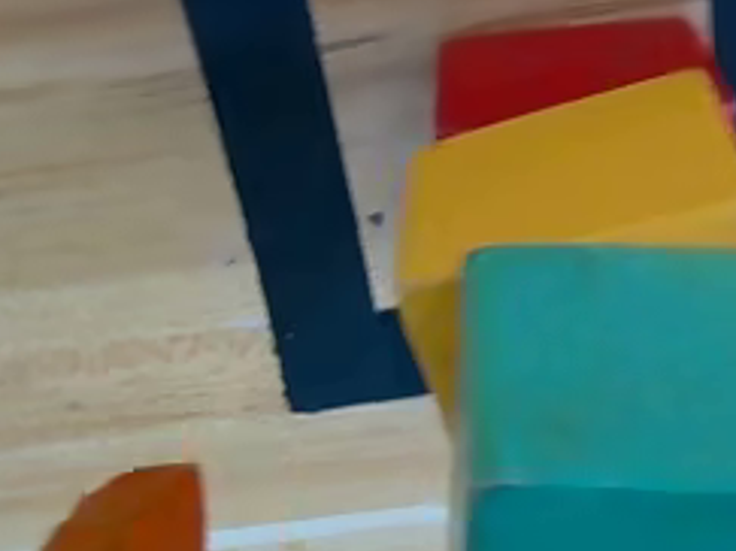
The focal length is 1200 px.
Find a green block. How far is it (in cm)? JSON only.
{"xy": [719, 507], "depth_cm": 9.9}
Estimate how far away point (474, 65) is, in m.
0.183
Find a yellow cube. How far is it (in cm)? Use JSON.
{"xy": [637, 164], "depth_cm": 13.5}
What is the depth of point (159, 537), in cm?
12.2
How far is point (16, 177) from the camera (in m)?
0.203
